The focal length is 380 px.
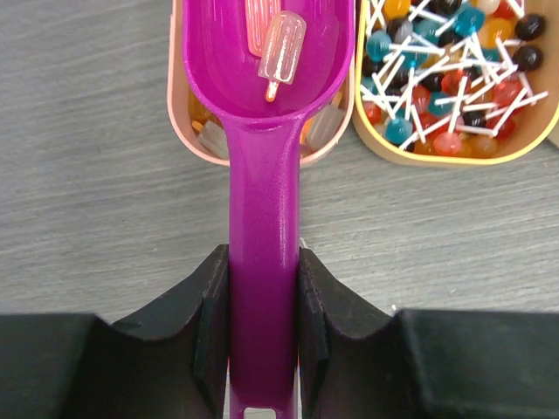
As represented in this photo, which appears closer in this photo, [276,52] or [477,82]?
[276,52]

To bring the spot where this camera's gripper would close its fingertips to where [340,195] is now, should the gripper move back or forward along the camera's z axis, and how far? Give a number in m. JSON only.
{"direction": "forward", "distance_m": 0.091}

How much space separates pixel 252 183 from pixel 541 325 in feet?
0.310

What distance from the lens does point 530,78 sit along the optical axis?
210 mm

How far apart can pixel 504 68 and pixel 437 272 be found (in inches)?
4.79

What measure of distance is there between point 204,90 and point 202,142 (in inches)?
3.85

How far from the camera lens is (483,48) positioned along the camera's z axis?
0.212 metres

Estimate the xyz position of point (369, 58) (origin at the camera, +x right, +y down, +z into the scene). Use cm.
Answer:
(5.1, -8.7, 21.8)

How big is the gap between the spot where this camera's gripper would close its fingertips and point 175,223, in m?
0.120

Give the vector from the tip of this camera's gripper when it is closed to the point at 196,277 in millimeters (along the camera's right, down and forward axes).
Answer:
(-17, 1, -39)

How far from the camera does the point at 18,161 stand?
0.857ft

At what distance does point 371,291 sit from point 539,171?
123 millimetres

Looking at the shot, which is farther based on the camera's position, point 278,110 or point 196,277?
point 278,110

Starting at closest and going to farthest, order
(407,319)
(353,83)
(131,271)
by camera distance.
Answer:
1. (407,319)
2. (353,83)
3. (131,271)

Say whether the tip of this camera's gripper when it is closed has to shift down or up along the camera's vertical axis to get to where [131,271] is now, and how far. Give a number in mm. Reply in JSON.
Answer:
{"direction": "down", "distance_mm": 24}

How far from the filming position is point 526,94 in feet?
0.676

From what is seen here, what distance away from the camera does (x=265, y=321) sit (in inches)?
4.68

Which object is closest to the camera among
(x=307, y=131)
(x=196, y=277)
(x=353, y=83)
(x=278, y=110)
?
(x=196, y=277)

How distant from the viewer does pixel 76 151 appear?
10.12 inches

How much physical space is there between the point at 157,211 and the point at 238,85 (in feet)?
0.447

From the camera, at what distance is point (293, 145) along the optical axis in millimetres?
123

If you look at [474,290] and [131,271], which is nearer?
[474,290]

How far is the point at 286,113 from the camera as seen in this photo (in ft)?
0.446

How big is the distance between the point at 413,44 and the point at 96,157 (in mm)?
213

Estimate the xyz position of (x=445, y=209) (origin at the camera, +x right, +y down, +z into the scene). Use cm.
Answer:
(10.2, 0.0, 23.4)

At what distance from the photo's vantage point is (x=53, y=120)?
259 mm

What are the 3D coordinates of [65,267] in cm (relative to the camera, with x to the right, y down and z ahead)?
(-14.9, 4.1, 25.8)
